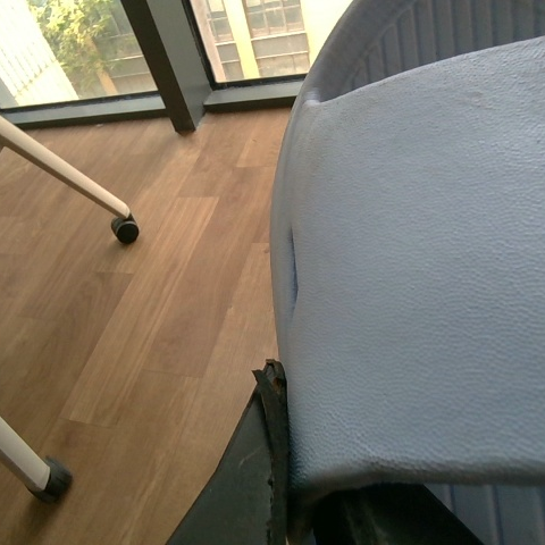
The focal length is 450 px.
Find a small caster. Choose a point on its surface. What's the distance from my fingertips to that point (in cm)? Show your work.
Where the fingertips would meet: pixel (289, 374), depth ≈ 10.2 cm
Small caster: pixel (126, 229), depth ≈ 93.8 cm
Ahead = object depth − fingertip depth = 93.8 − 10.2 = 83.6 cm
Right of the fingertips ≈ -26.5 cm
Down from the fingertips ≈ -12.3 cm
Total distance = √(ahead² + right² + down²) = √(83.6² + (-26.5)² + (-12.3)²) = 88.6 cm
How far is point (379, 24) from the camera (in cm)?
11.4
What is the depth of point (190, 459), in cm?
61.7
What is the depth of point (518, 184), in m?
0.063
